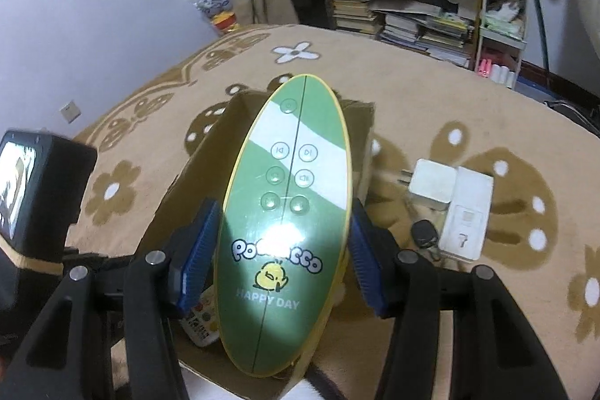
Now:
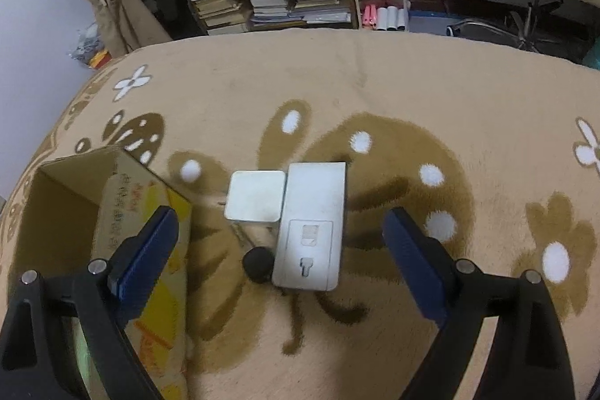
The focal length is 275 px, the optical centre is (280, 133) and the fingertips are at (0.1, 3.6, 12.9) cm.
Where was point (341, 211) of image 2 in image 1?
[488, 209]
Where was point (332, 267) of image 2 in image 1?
[478, 245]
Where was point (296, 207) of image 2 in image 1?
[461, 197]
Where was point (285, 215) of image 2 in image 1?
[453, 200]
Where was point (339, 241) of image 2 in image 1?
[484, 228]
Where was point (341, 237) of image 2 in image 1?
[485, 226]
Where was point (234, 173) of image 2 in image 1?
[418, 159]
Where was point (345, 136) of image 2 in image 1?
[491, 160]
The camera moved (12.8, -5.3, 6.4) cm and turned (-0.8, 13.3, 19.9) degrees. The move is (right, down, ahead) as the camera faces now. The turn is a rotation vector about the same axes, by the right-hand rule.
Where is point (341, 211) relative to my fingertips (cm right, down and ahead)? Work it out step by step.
In image 1: (488, 209)
Lens distortion: too large to triangulate
Estimated depth: about 19.8 cm
Right of the camera: about 4.7 cm
Down from the camera: about 5.9 cm
Offset = (right, down, depth) - fingertips = (4.7, 5.9, 19.8) - (0.1, 3.6, 12.9) = (4.6, 2.3, 6.9) cm
Is that point where the fingertips would close? no
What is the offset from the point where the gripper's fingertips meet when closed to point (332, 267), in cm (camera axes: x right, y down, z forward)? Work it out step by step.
In image 1: (478, 245)
Lens distortion: significant, but it mostly cancels in the depth
With the camera's turn undone = (478, 245) rotated by (0.8, -13.3, -19.9) degrees = (415, 172)
Shift in y = 172 - 267 = -95 px
Pixels from centre = 172 - 133 = 39 px
Depth = (focal length * move down - pixels from centre * move ahead) / shift = (275 * (-5.3) - 39 * 6.4) / (-95) = (-1457.5 - 249.6) / (-95) = -1707.1 / (-95) = 18.0 cm
Right of the camera: about 3.8 cm
Down from the camera: about 9.7 cm
Offset = (right, down, depth) - fingertips = (3.8, 9.7, 18.0) - (0.1, 3.6, 12.9) = (3.7, 6.1, 5.1) cm
Is that point where the fingertips would close? no
